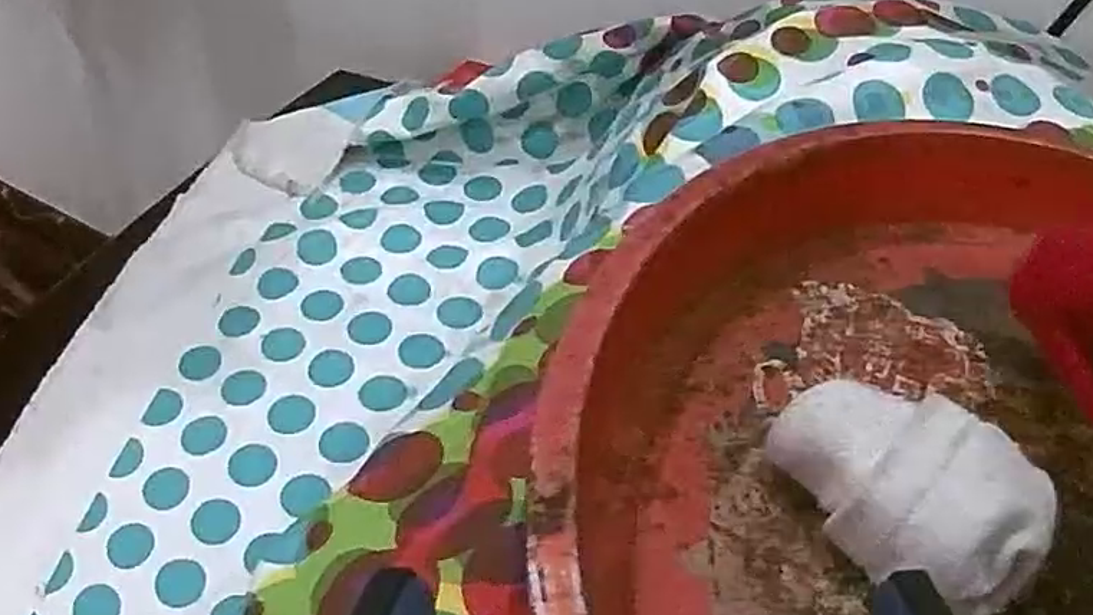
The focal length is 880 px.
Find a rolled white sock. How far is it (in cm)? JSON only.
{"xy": [915, 482], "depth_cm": 18.8}
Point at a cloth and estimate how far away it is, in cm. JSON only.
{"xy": [263, 358], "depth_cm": 43.1}
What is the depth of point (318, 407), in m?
0.413
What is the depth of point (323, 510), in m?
0.230
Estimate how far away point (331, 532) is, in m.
0.222
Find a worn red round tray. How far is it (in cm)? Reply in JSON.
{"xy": [621, 272], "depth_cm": 21.9}
